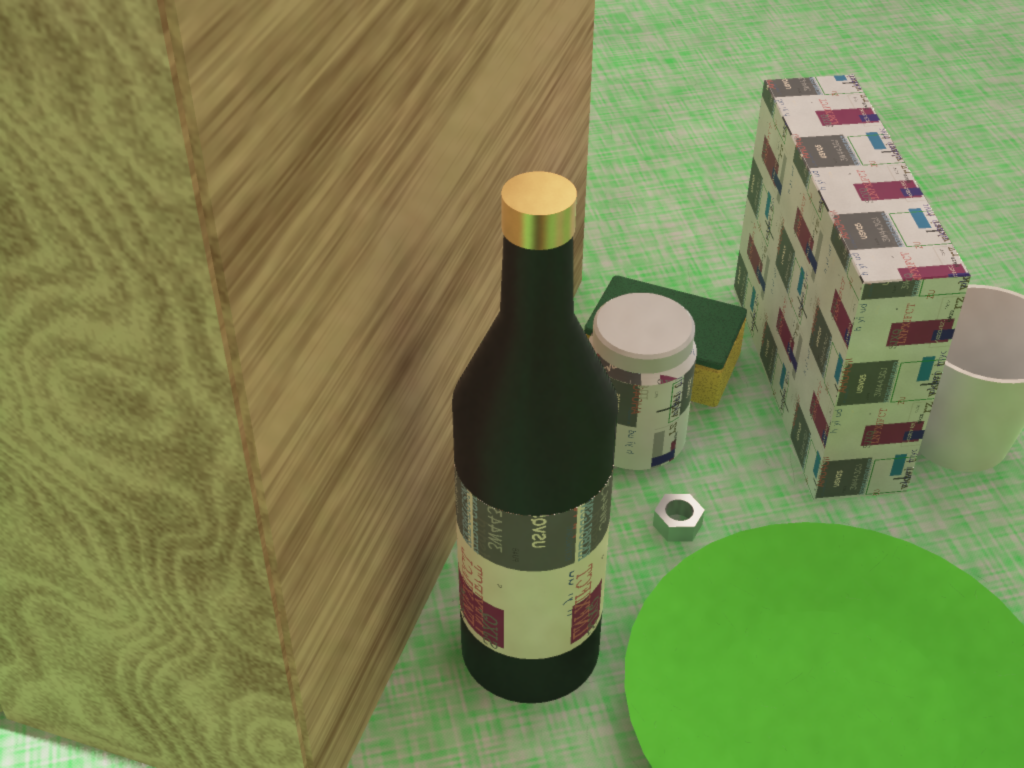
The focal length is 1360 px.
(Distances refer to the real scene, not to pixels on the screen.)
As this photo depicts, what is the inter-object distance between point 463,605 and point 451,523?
0.089 m

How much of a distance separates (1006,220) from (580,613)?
548mm

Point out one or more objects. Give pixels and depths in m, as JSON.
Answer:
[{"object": "bottle", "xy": [533, 464], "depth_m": 0.593}, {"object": "cup", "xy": [973, 402], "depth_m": 0.791}]

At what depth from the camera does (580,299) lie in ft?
3.160

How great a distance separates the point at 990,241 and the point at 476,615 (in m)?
0.546

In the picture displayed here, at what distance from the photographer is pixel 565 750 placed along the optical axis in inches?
27.47

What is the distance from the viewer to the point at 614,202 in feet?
3.441

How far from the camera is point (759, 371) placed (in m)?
0.908

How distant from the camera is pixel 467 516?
0.641 meters

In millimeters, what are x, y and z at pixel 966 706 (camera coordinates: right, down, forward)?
(238, 169, 711)

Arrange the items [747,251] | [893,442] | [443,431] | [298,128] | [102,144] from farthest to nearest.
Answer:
[747,251]
[893,442]
[443,431]
[298,128]
[102,144]

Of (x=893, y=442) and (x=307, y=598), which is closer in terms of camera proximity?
(x=307, y=598)

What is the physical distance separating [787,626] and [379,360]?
0.975 feet

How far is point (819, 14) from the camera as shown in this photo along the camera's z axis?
49.95 inches

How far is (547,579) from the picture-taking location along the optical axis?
648mm

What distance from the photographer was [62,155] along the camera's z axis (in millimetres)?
421

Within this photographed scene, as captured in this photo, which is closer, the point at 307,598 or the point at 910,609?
the point at 307,598

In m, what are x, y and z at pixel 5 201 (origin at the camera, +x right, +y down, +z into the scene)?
(-0.166, -0.060, 0.444)
